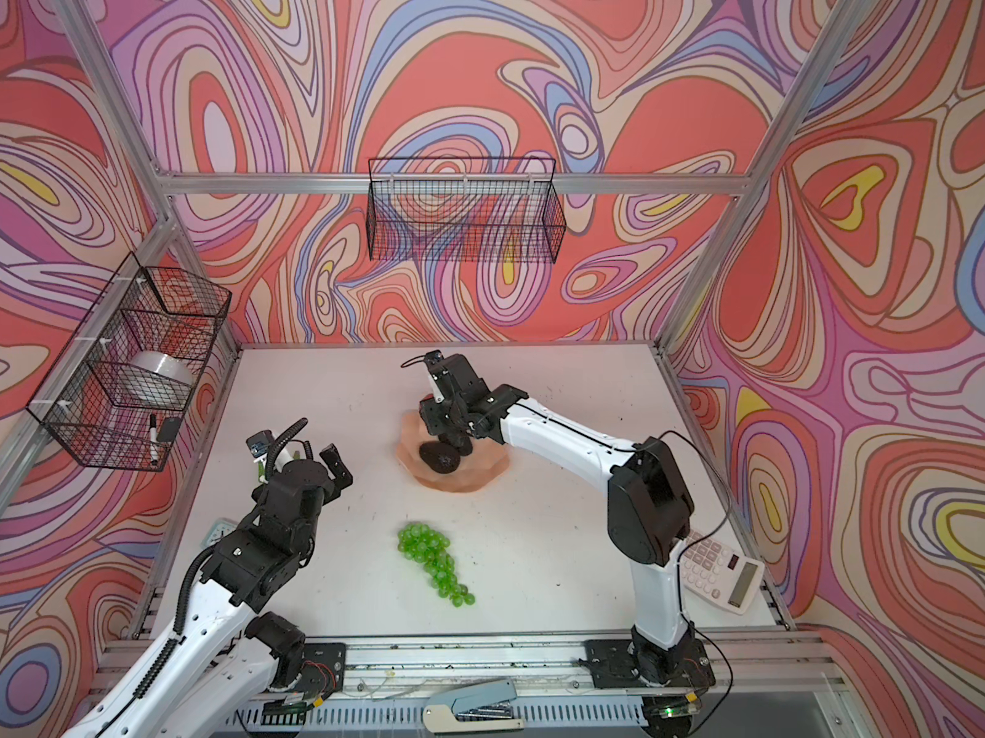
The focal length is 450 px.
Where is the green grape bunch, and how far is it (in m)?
(420, 543), 0.835 m
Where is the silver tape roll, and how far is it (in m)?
(148, 377), 0.708 m
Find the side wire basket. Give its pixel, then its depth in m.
(122, 387), 0.728 m
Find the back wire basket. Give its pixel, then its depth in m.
(492, 210), 1.000 m
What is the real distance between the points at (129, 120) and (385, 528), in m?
0.892
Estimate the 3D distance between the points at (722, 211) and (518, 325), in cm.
51.8
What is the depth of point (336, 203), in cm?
98.0
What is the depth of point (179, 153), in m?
0.880
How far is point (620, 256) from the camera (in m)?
1.077
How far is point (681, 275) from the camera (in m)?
1.125
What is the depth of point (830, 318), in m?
0.751
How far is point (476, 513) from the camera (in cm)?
92.9
